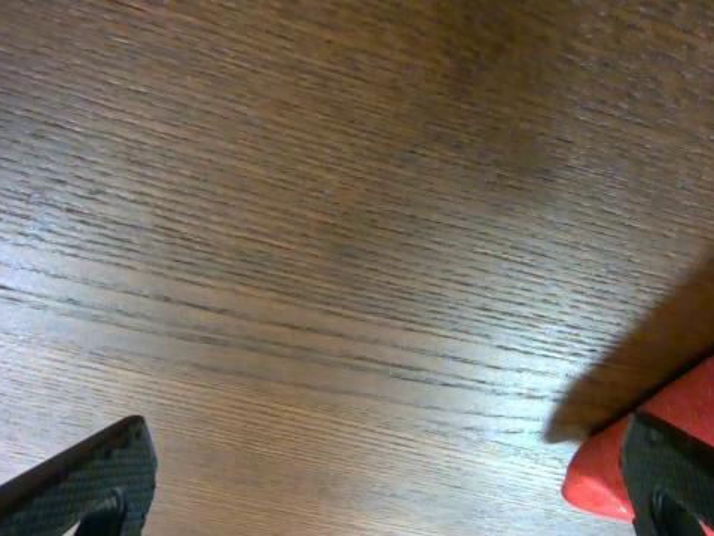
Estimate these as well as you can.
(1) Can you tell me whether pixel column 159, row 375 or pixel column 438, row 237 is closer to the camera?
Solution: pixel column 438, row 237
(2) Can you tell me whether pixel column 161, row 368 or pixel column 231, row 218 is closer to the camera?
Solution: pixel column 231, row 218
(3) Can you tell me whether pixel column 31, row 219 or pixel column 293, row 60 is closer to the camera?
Solution: pixel column 293, row 60
(4) Depth to pixel column 400, row 227, please. Give it in centimeters.
Solution: 11.5
